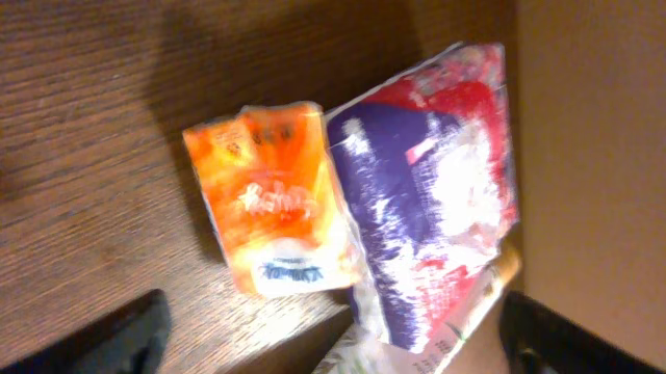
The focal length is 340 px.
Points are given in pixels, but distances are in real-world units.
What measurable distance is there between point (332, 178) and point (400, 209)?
3.2 centimetres

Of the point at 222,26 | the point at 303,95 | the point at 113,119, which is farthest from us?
the point at 303,95

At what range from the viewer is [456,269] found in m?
0.17

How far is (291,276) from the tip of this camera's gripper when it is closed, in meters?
0.06

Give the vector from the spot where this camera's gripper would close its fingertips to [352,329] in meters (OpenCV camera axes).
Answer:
(0.014, 0.056, 0.116)

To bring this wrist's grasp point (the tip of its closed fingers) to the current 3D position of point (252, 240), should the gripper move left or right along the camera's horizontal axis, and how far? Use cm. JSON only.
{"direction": "left", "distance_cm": 3.2}

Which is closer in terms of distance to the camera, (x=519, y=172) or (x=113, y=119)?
(x=113, y=119)

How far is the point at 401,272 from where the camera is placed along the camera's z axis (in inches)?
6.21

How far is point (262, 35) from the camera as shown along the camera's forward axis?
6.14 inches

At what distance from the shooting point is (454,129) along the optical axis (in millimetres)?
159

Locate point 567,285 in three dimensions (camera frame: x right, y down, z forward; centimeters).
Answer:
(26.1, 11.0, 36.8)

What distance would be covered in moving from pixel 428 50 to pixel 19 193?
0.23m

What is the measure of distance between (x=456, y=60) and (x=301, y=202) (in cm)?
11.0

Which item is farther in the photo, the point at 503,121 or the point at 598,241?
the point at 598,241

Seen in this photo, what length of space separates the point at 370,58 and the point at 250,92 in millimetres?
83

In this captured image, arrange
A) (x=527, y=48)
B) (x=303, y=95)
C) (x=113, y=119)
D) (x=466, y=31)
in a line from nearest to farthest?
1. (x=113, y=119)
2. (x=303, y=95)
3. (x=466, y=31)
4. (x=527, y=48)

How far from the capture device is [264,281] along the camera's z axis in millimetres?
142

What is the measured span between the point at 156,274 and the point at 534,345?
0.446ft

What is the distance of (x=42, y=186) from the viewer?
0.374ft

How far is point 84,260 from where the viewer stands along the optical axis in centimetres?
12.5

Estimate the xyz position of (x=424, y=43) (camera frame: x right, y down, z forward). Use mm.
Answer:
(64, -98, 230)

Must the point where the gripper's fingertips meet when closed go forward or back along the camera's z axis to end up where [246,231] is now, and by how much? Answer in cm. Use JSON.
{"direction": "forward", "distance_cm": 4.3}

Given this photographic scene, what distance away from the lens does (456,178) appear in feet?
0.53

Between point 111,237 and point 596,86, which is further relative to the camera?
point 596,86

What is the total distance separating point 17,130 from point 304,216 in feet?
0.33

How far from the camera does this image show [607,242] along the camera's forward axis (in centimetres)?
31.9

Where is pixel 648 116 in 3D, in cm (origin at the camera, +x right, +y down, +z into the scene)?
(24.8, -5.4, 26.0)
